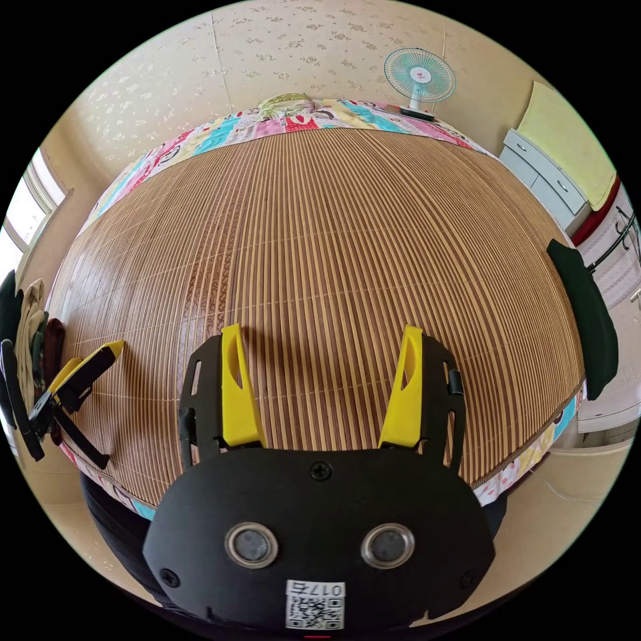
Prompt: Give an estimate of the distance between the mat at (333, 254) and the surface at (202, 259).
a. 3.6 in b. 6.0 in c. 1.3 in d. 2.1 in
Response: b. 6.0 in

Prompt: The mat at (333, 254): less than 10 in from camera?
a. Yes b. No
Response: a. Yes

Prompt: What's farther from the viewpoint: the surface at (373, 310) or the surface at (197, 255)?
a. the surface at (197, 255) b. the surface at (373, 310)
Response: a. the surface at (197, 255)

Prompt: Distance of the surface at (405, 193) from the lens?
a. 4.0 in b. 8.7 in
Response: b. 8.7 in

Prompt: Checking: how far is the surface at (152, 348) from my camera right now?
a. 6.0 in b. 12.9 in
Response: a. 6.0 in

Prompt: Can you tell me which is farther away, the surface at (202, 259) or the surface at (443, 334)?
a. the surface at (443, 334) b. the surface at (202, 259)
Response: b. the surface at (202, 259)

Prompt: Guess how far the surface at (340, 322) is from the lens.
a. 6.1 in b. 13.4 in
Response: a. 6.1 in

